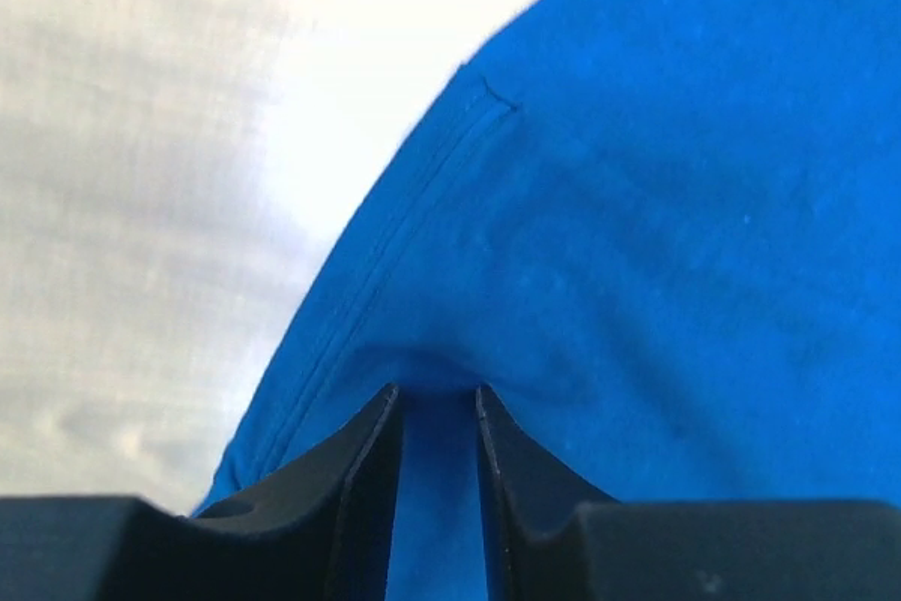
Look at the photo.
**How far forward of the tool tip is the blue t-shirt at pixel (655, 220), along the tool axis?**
~3.1 centimeters

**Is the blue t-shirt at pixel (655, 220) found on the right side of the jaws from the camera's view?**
yes

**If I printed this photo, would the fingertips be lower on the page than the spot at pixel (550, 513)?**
no

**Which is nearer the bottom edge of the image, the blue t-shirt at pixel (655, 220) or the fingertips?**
the fingertips

